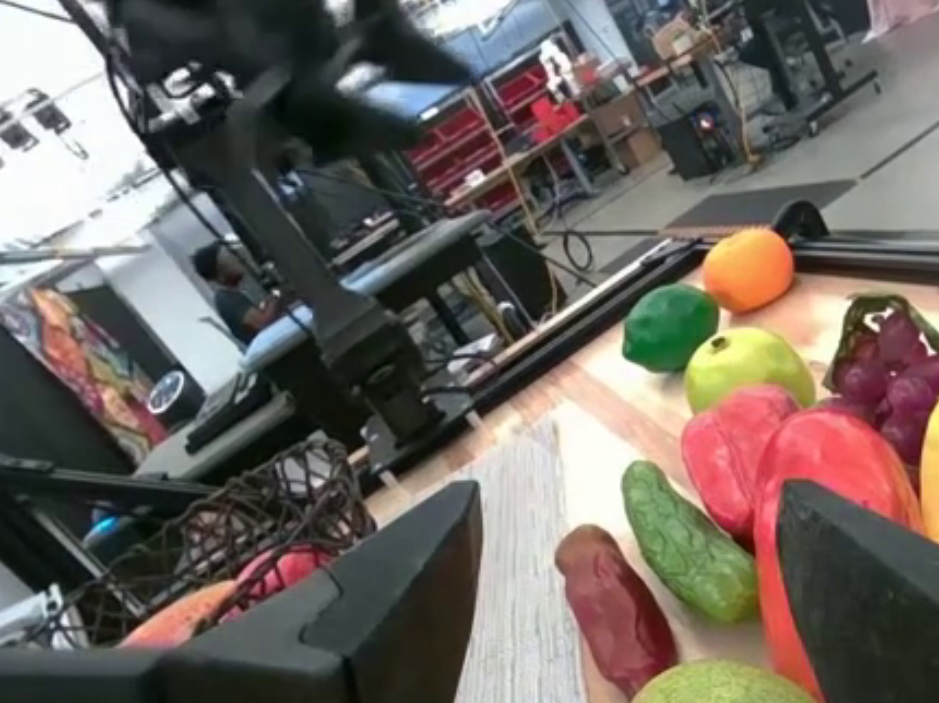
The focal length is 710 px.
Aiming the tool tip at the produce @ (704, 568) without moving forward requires 5cm right and 13cm down.
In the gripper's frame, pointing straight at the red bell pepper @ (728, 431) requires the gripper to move down.
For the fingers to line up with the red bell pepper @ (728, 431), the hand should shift 7cm right.
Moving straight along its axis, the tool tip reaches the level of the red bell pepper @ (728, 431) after 23cm.
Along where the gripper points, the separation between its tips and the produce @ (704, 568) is 17cm.
